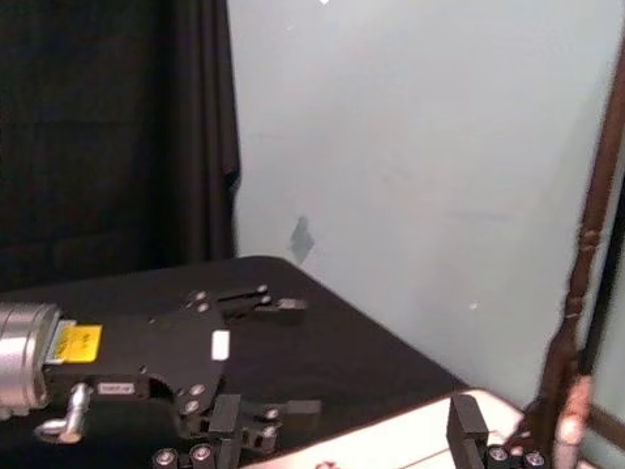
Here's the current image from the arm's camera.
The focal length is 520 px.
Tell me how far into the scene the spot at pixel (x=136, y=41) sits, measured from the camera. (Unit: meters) It's about 0.835 meters away.
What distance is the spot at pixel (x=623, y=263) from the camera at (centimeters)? Around 35.9 centimeters.
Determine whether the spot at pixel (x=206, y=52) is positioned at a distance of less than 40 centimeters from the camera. no
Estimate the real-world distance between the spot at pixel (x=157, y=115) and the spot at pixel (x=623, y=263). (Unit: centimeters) About 74.9 centimeters apart.
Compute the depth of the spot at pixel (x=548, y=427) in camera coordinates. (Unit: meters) 0.298 meters from the camera.
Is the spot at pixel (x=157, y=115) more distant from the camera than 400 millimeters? yes
